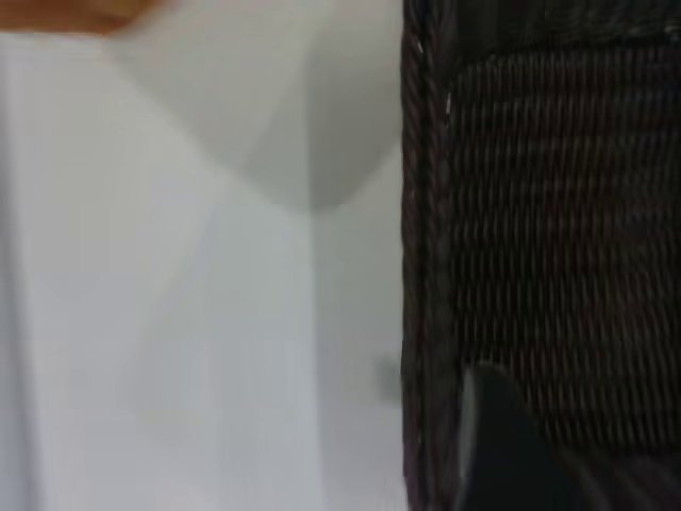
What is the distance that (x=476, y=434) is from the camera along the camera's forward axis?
3.95 inches

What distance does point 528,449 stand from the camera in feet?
0.31

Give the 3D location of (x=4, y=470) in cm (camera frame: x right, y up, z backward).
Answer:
(-21.8, -13.2, -41.9)

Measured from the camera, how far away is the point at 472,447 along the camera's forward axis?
9.7 centimetres

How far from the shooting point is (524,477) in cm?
8.8

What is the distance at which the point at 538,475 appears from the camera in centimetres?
8.9

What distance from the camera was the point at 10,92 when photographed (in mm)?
401

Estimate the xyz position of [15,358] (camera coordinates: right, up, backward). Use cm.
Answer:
(-21.0, -6.0, -41.6)

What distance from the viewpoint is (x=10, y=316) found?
0.41 metres

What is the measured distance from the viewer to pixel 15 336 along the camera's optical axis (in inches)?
16.34

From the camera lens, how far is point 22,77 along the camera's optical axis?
400mm
